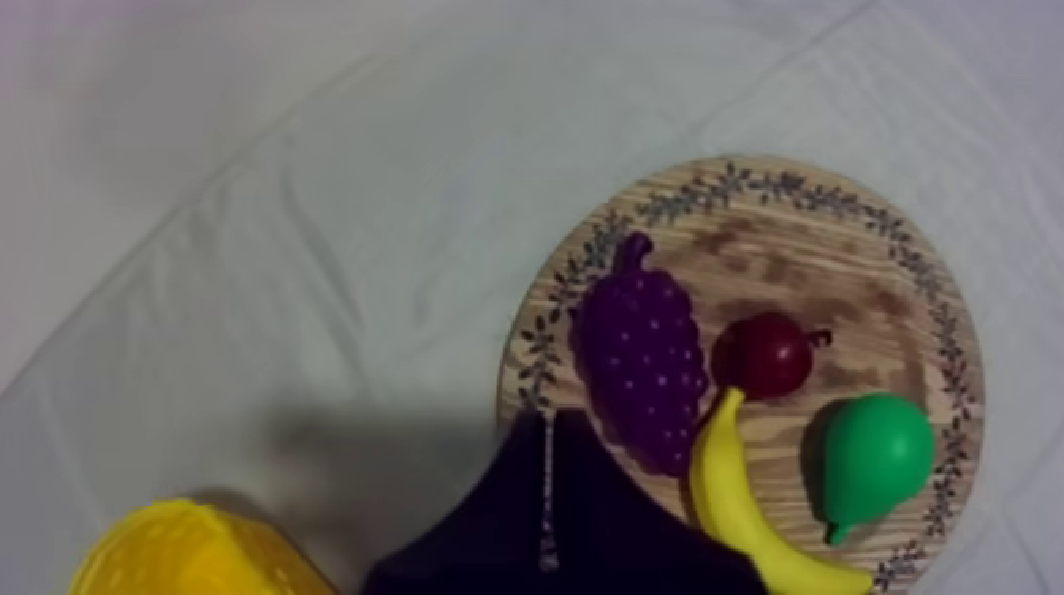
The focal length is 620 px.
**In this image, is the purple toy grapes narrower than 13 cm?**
Yes.

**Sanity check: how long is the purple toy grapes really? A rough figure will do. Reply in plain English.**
14 cm or so.

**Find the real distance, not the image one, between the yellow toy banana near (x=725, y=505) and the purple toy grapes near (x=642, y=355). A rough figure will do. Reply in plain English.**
Close to 10 cm.

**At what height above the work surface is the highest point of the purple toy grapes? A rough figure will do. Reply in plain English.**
Its top is 5 cm up.

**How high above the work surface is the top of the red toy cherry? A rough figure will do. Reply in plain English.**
Its top is 5 cm up.

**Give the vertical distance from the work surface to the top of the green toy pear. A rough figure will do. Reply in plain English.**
Its top is 6 cm up.

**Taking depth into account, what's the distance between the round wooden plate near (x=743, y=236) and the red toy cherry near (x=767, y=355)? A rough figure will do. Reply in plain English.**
roughly 9 cm

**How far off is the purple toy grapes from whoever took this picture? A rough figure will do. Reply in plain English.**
I'd estimate 32 cm.

